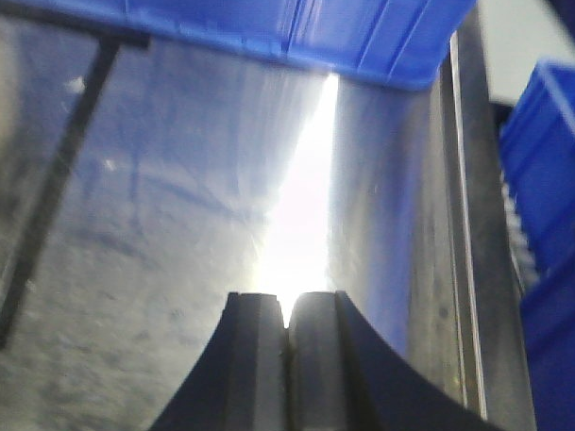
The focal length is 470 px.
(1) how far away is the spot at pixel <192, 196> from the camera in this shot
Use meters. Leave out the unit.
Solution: 0.337
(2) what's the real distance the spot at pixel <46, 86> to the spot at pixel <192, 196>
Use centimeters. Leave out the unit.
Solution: 14.7
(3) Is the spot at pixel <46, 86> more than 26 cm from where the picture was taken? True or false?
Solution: True.
